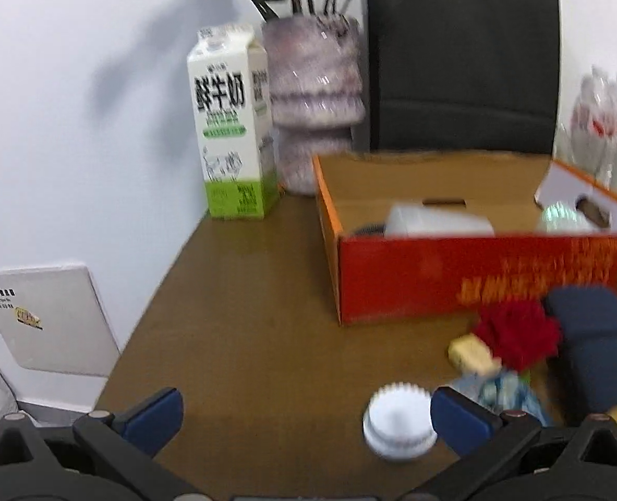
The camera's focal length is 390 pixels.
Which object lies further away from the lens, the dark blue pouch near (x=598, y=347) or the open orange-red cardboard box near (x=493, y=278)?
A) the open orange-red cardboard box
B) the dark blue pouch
A)
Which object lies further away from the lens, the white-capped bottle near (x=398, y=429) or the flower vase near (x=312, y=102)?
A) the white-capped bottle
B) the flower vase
B)
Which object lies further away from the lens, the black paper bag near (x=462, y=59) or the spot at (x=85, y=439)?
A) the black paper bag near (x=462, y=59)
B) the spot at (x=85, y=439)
A)
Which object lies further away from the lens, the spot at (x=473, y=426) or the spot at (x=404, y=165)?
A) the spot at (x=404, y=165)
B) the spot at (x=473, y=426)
A)
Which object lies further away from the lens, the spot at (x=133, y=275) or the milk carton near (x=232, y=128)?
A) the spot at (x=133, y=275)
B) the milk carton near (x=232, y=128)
A)
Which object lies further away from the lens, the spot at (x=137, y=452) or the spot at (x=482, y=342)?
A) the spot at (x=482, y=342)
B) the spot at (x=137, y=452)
A)
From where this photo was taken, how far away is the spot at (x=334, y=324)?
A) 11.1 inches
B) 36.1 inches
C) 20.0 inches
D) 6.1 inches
A)
